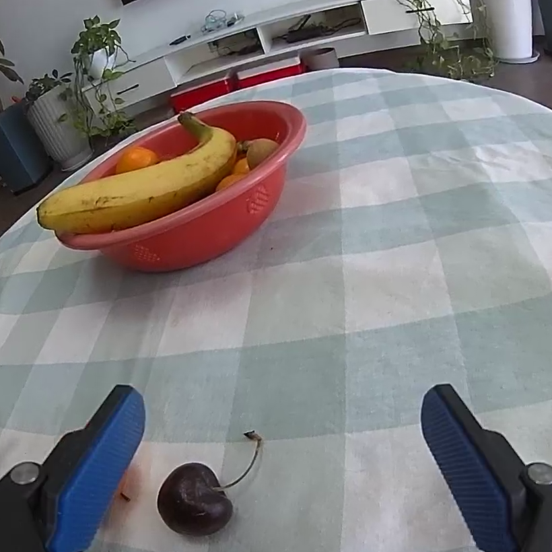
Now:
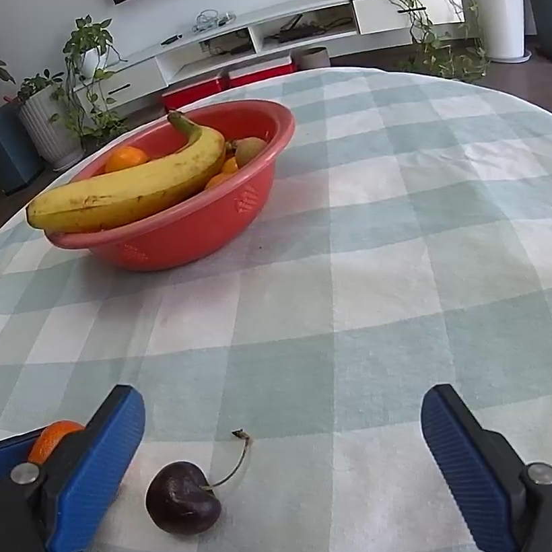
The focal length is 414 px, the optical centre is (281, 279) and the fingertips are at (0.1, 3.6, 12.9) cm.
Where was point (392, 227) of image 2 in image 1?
[402, 229]
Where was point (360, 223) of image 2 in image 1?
[370, 224]
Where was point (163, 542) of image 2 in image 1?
[173, 543]
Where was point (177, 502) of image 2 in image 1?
[188, 503]
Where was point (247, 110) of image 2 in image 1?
[257, 110]
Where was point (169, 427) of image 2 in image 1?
[180, 427]
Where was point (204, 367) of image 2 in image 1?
[215, 367]
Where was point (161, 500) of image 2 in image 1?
[172, 501]
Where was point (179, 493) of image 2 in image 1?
[191, 494]
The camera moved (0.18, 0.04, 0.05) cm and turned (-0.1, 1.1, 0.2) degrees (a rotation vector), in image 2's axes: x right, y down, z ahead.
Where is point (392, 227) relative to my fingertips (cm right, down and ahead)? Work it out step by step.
Match in image 1: (402, 229)
Lens distortion: small
Without the rotation = (402, 229) rotated by (0.1, -1.1, -0.2) degrees = (393, 228)
Disparity in x = 393 − 392 = 1 px, too small to triangulate
Depth ≈ 23.9 cm
Right of the camera ≈ 6.6 cm
Down from the camera ≈ -3.1 cm
Offset = (right, down, depth) − fingertips = (6.6, -3.1, 23.9) − (0.1, 3.6, 12.9) = (6.5, -6.7, 11.0) cm
Between the fingers? no
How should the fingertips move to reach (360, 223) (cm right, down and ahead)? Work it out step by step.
Match in image 1: (370, 224)
Lens distortion: small
Without the rotation = (370, 224) rotated by (0.1, -1.1, -0.2) degrees = (362, 223)
Disparity in x = 362 − 360 = 2 px, too small to triangulate
Depth ≈ 25.0 cm
Right of the camera ≈ 4.9 cm
Down from the camera ≈ -3.5 cm
Offset = (right, down, depth) − fingertips = (4.9, -3.5, 25.0) − (0.1, 3.6, 12.9) = (4.8, -7.1, 12.1) cm
Between the fingers? no
